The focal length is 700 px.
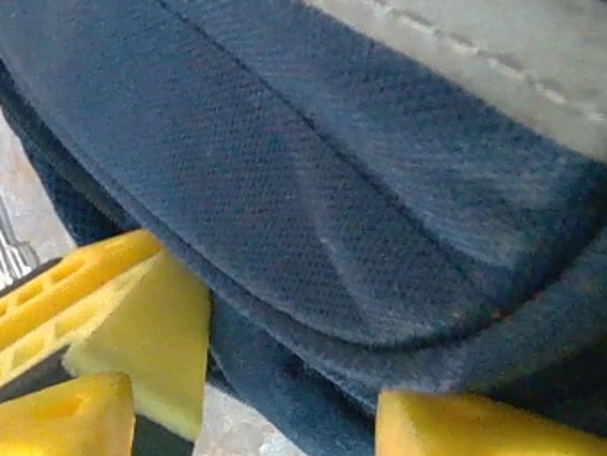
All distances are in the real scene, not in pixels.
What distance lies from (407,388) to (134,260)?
10.5 centimetres

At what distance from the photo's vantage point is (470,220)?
0.214 feet

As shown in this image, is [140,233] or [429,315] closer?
[429,315]

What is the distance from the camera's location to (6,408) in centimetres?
7.9

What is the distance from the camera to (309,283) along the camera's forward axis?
0.087 m

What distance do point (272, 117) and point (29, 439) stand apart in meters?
0.044

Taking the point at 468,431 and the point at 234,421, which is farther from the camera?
the point at 234,421

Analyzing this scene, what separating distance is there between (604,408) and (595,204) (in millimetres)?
29

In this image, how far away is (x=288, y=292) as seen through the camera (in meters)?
0.091

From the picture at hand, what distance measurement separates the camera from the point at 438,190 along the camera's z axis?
0.067 m

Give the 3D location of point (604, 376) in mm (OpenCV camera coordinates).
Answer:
(30, 15, 75)

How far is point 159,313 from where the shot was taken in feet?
0.505

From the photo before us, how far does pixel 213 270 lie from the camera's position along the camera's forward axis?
0.109 meters

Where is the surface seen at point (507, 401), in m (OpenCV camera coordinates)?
(0.023, 0.020, 0.084)

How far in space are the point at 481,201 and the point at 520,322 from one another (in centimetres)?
1.3

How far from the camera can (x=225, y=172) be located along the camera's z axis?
0.304ft

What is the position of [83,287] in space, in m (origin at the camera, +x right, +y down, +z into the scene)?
(-0.055, 0.015, 0.174)

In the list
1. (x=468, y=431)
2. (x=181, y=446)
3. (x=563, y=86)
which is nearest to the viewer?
(x=563, y=86)

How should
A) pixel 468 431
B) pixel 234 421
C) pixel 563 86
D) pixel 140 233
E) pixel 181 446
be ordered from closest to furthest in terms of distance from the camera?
pixel 563 86 → pixel 468 431 → pixel 181 446 → pixel 140 233 → pixel 234 421

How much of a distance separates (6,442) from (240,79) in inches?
1.88

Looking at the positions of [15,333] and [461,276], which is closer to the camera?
[461,276]

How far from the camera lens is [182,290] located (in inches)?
6.31
